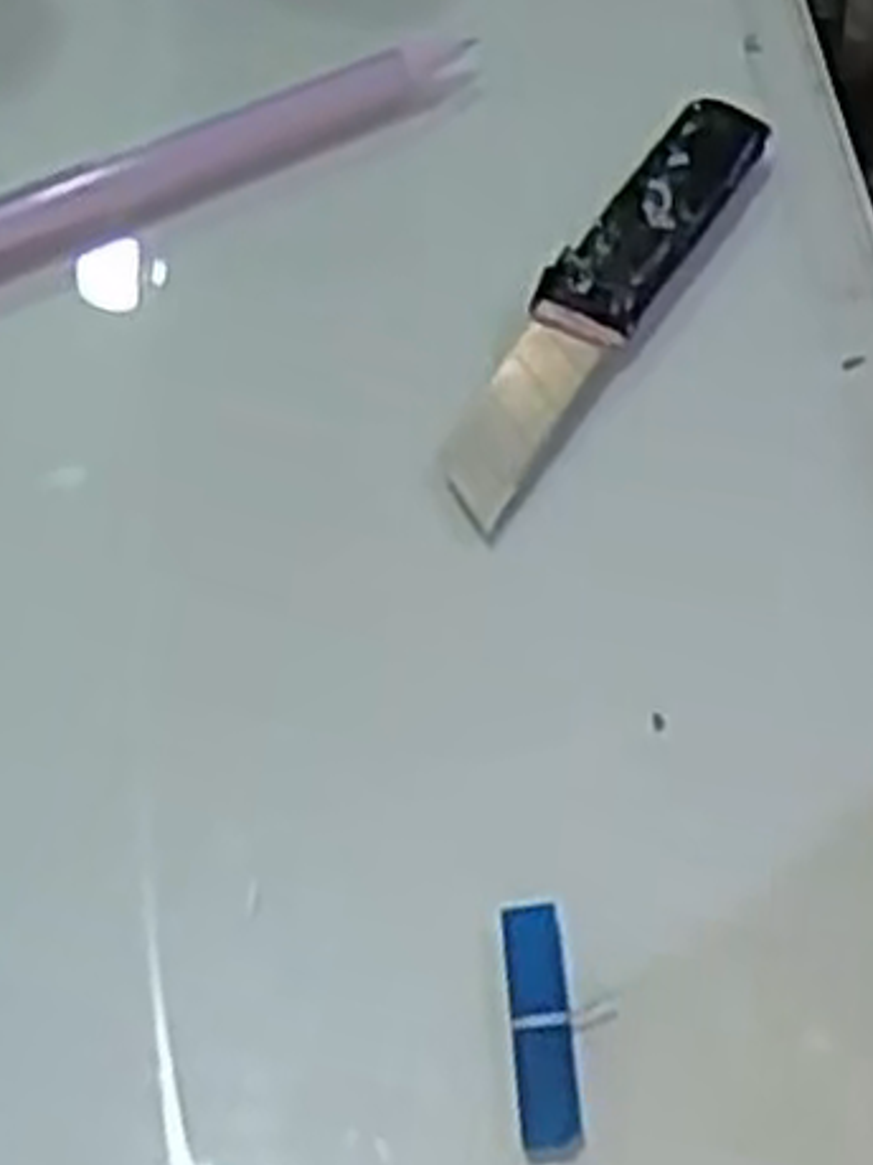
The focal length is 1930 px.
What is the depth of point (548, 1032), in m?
0.304
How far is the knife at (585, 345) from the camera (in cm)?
40.2
